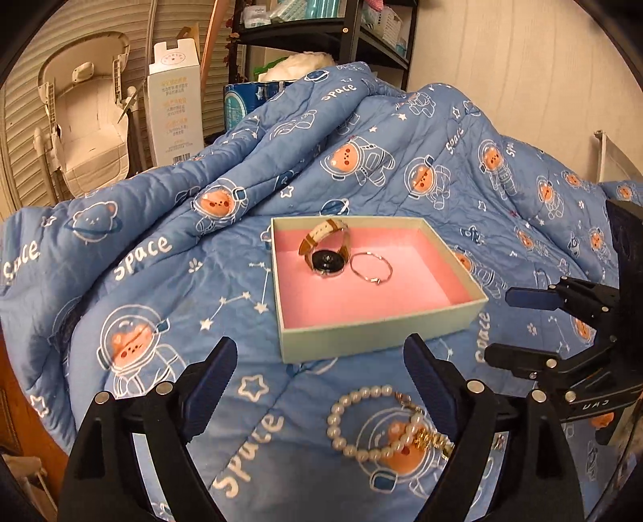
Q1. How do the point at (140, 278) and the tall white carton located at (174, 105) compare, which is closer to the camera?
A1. Should be the point at (140, 278).

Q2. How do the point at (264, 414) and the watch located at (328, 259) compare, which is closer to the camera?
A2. Should be the point at (264, 414).

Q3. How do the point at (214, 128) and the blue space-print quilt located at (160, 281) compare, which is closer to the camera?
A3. Should be the blue space-print quilt located at (160, 281).

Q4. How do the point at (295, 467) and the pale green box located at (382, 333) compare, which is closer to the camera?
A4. Should be the point at (295, 467).

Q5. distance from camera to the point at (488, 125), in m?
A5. Roughly 0.359 m from the viewpoint.

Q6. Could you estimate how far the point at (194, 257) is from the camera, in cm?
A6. Roughly 25.2 cm.

